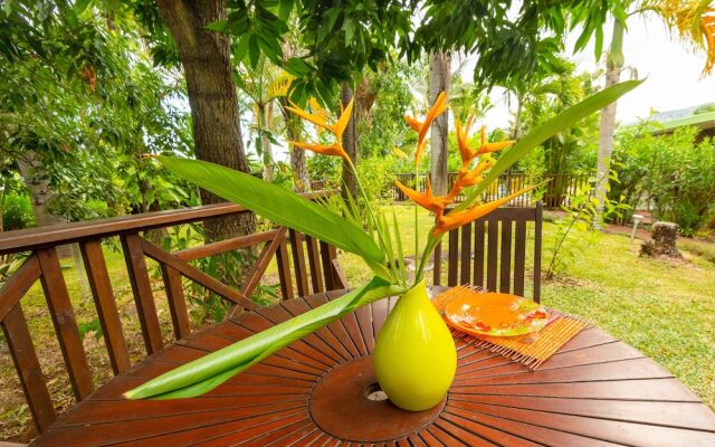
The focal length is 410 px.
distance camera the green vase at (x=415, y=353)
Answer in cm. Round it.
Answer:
86 cm
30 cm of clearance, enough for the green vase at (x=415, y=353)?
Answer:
yes
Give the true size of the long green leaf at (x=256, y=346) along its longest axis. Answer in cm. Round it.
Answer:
42 cm
